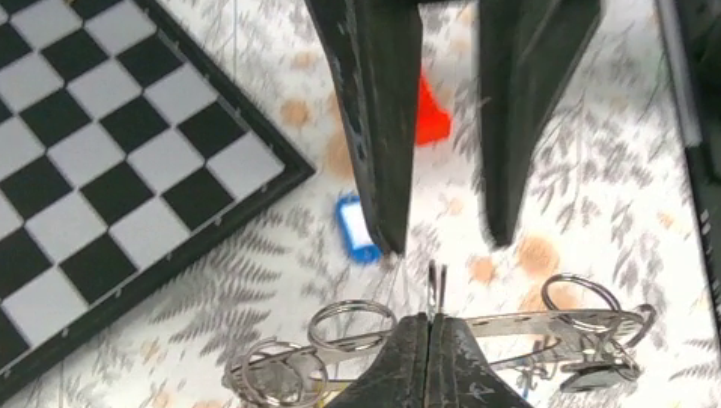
Question: what depth is point (14, 277) at
Answer: 40.7 centimetres

Question: depth from camera for point (270, 185)
Answer: 42.7 centimetres

Question: More than 4 centimetres between the camera and point (491, 393)?
Answer: yes

